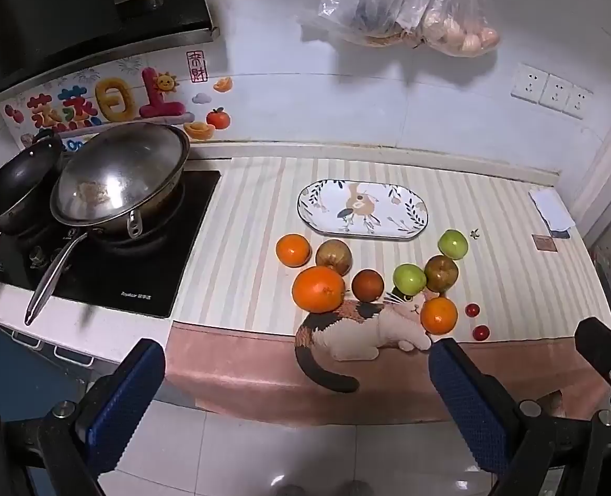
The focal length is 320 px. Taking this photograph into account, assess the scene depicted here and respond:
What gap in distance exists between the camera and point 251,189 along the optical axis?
2.405ft

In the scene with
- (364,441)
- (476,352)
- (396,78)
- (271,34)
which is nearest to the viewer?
(476,352)

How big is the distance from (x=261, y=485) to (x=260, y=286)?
0.89 m

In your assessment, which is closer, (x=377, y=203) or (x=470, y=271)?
(x=470, y=271)

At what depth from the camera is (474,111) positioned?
25.61 inches

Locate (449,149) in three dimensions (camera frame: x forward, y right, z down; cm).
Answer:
(75.1, 37.7, -25.7)

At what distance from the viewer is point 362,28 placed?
44.1cm

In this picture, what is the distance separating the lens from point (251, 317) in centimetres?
53.8

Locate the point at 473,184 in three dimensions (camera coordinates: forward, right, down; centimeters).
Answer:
(75.0, 44.3, -16.5)

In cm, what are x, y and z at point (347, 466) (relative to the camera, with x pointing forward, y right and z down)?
(98.8, 16.3, 81.6)

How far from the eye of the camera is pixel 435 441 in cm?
103.2

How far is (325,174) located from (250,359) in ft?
1.56

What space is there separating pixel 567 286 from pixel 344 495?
1010 millimetres

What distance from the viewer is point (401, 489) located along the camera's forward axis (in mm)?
918

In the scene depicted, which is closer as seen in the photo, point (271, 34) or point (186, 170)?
point (271, 34)

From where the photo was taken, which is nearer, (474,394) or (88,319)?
(474,394)

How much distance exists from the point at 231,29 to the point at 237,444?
130.8 centimetres

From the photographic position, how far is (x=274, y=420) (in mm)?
573

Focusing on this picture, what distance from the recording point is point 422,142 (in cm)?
74.7

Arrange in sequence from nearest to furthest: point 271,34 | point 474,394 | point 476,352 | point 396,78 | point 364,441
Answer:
point 474,394
point 476,352
point 271,34
point 396,78
point 364,441

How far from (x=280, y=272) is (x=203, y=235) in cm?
19.1

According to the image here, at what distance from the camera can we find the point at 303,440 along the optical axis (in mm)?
1054

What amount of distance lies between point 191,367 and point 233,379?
0.244 feet
